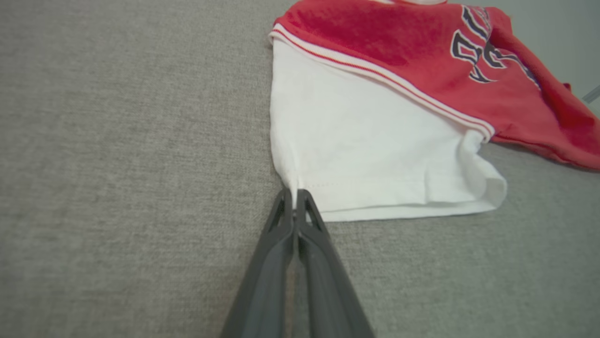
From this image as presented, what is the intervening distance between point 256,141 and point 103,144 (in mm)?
63

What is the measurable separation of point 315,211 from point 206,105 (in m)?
0.08

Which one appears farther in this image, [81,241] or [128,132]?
[128,132]

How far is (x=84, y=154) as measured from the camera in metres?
0.09

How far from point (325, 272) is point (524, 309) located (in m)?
0.11

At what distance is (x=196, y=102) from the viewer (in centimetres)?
11.4

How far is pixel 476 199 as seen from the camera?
0.12 m

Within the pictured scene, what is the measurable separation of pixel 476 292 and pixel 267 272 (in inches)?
3.94

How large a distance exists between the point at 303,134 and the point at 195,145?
0.171 feet

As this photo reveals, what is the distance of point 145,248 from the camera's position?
0.253 feet

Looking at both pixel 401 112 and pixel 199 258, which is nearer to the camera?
pixel 199 258

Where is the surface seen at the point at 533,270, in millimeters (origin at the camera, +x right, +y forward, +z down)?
(125, 116, 49)

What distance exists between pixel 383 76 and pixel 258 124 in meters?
0.10

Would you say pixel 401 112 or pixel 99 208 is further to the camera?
pixel 401 112

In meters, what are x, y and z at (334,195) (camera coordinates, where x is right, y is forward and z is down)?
(0.016, 0.106, 0.008)

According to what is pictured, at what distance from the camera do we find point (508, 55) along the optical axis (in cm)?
23.5

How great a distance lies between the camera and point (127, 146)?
0.304 feet

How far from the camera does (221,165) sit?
100mm

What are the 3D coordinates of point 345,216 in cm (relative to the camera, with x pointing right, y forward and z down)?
(2.1, 10.4, 1.7)

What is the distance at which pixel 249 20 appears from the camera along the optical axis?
0.17m

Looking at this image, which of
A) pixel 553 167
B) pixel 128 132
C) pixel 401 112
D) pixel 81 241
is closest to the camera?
pixel 81 241

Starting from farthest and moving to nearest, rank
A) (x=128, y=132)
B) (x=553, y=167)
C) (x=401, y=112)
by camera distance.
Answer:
(x=553, y=167), (x=401, y=112), (x=128, y=132)

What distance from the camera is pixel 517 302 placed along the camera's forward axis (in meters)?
0.10
